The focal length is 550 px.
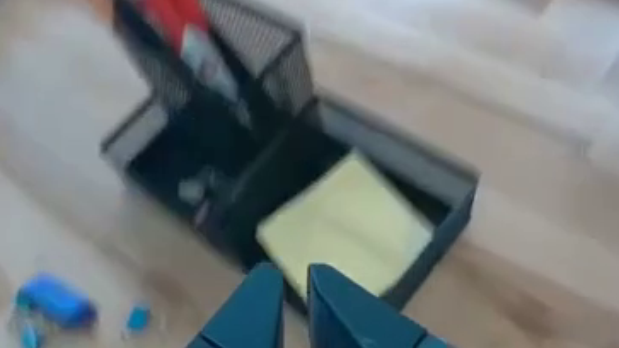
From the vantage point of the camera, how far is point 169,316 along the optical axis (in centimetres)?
32.3

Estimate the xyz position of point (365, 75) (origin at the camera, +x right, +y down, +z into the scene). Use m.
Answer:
(0.038, -0.068, 0.394)

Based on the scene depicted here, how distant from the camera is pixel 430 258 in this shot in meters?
0.31

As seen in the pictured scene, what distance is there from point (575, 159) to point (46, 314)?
0.33 m

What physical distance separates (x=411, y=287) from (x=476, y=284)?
0.114ft

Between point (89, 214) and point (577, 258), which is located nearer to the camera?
point (577, 258)

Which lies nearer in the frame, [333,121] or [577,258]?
[577,258]

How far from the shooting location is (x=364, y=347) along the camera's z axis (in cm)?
7.3

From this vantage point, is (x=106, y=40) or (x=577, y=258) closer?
(x=577, y=258)

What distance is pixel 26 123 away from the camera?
0.42 m

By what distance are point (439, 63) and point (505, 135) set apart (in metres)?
0.07

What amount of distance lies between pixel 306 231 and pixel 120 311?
0.409 feet

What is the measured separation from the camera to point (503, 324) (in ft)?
0.97

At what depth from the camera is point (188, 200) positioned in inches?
14.14

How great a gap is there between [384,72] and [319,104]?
0.06m

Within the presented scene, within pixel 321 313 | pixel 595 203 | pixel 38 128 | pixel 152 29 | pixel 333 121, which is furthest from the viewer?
pixel 38 128

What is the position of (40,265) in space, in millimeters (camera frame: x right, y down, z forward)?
(-181, 61, 354)

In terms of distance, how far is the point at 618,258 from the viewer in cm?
30.6

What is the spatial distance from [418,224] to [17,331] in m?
0.26

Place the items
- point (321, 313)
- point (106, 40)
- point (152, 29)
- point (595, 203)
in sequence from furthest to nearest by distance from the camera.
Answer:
1. point (106, 40)
2. point (595, 203)
3. point (152, 29)
4. point (321, 313)

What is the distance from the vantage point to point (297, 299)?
0.32 meters

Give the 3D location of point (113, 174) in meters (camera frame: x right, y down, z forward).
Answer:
(-0.140, 0.001, 0.384)

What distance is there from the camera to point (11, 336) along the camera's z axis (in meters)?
0.33
